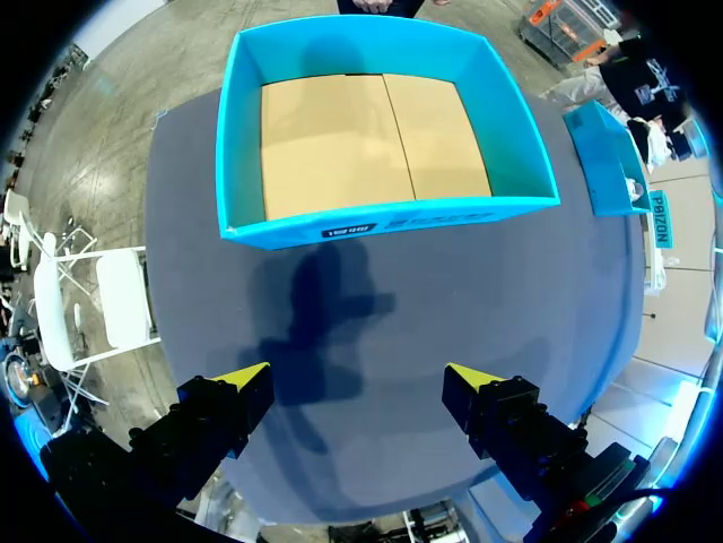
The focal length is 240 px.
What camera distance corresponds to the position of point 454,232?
338mm

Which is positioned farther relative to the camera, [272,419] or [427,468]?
[427,468]

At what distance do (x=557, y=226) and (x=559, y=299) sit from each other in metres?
0.154

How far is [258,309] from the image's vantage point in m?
0.310

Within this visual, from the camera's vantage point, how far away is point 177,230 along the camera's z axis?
0.287 metres

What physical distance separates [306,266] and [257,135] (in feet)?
0.673

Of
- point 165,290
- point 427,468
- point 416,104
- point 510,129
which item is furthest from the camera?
point 427,468

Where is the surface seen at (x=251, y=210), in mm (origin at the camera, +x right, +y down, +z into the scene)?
(-119, -73, 238)

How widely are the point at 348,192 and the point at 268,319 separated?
20.7 cm

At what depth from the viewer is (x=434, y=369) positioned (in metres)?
0.346

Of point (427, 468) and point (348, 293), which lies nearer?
point (348, 293)

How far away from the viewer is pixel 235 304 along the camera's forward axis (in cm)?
30.6

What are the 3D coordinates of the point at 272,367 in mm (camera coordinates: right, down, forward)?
(-127, 132, 317)

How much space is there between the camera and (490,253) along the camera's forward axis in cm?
34.8

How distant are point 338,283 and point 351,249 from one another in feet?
0.162

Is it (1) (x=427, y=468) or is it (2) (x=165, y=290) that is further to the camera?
(1) (x=427, y=468)

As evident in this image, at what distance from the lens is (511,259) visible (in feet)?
1.163

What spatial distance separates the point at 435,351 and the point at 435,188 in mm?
248

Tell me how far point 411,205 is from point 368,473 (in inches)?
18.36

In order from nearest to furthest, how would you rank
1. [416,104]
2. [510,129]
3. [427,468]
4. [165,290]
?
[510,129]
[165,290]
[416,104]
[427,468]

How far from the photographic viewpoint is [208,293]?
0.985ft

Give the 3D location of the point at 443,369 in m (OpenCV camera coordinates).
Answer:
(0.135, 0.148, 0.348)

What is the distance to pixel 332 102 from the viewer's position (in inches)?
11.86
